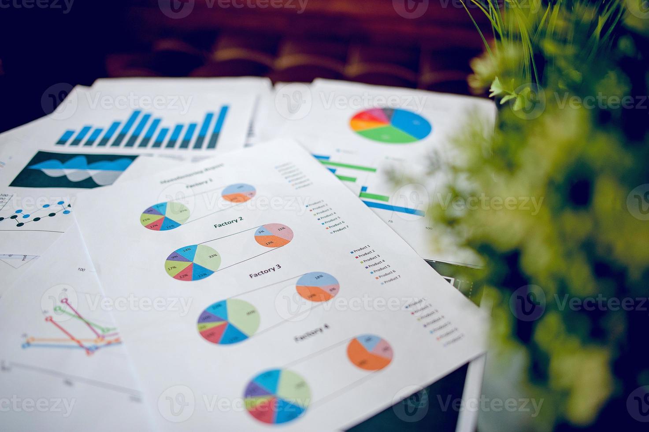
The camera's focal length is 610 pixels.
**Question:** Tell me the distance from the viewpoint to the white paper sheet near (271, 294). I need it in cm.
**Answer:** 46.7

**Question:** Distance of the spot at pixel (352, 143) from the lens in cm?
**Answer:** 63.4

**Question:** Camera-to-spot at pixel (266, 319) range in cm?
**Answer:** 45.2

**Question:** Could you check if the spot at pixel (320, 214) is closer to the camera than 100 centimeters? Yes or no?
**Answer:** yes

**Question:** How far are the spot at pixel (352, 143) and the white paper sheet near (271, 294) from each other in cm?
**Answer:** 22.5

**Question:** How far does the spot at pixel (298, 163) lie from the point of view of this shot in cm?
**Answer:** 60.0

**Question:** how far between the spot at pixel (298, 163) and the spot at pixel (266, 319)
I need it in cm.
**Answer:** 19.6

